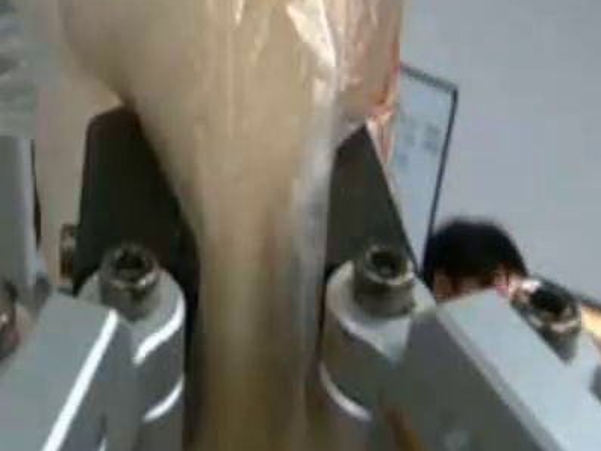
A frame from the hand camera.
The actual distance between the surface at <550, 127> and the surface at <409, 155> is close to 2.0 feet.
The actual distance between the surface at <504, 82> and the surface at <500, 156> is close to 0.8 feet.
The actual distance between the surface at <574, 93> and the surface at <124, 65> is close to 11.2 feet.
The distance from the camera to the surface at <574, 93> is 10.9 feet.
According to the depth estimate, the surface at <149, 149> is 0.4 feet from the camera.
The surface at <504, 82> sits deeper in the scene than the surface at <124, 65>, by 10.2 feet.
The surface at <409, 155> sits 10.3 feet from the camera.
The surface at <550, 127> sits 10.8 feet from the camera.
